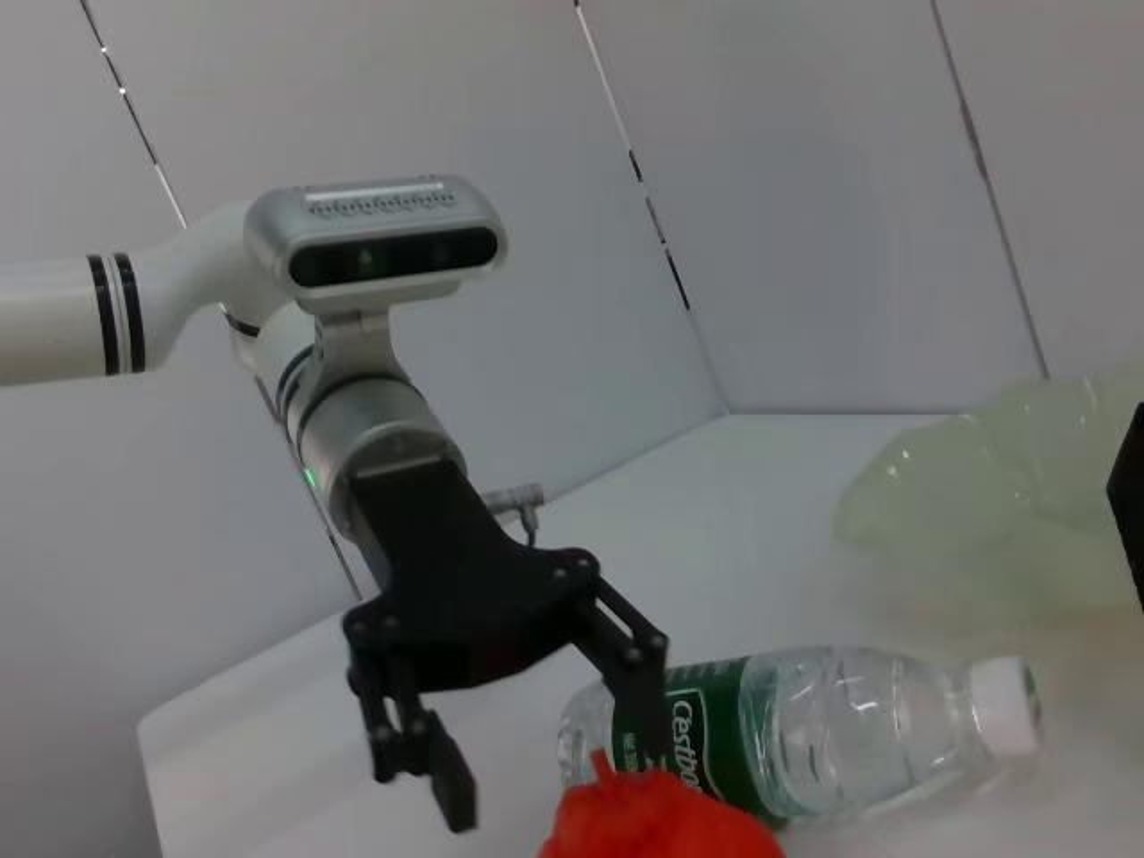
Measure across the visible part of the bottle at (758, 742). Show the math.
Real span ≈ 18.4 cm
Endpoints: (560, 775), (1038, 697)
Span in the image = √((1038 − 560)² + (775 − 697)²) = 484 px
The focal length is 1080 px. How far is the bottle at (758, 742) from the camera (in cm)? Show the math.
Depth = focal length × real span / span in the image = 1080 × 18.4 / 484 = 41.1 cm
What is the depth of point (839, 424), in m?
0.897
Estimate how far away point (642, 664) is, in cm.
36.8
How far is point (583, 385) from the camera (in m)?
1.026
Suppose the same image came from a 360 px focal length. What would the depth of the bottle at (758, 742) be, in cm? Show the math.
Depth = focal length × real span / span in the image = 360 × 18.4 / 484 = 13.7 cm
